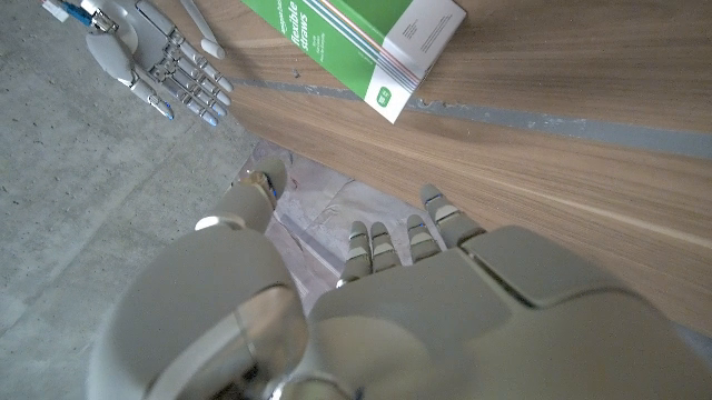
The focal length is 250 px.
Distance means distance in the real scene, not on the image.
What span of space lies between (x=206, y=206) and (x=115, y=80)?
450mm

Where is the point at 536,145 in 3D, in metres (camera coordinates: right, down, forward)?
(0.176, -0.053, 0.234)

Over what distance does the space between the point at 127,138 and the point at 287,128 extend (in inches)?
21.12

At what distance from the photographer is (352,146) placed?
0.49m

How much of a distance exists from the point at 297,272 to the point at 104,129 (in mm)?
712

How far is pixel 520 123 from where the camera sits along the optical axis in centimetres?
22.7

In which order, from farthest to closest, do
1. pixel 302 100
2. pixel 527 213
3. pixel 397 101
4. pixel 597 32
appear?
pixel 302 100 > pixel 527 213 > pixel 397 101 > pixel 597 32

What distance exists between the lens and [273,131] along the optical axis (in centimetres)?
77.1

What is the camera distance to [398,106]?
216 millimetres

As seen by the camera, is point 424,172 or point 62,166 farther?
point 62,166

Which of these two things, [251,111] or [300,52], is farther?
[251,111]

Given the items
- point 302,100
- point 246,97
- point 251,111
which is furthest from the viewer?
point 251,111

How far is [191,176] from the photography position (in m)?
0.93

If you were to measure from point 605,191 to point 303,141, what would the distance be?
58.9cm

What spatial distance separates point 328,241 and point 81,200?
2.556 feet

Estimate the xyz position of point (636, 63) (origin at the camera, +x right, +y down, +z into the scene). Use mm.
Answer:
(172, -79, 149)

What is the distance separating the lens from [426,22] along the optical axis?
0.574 feet

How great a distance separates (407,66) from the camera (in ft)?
0.58

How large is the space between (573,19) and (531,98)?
0.191 feet

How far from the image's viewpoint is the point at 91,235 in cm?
78.4

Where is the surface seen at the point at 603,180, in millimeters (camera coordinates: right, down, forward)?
(225, -21, 220)

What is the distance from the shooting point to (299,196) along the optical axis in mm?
696

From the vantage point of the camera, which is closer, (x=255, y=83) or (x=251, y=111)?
(x=255, y=83)
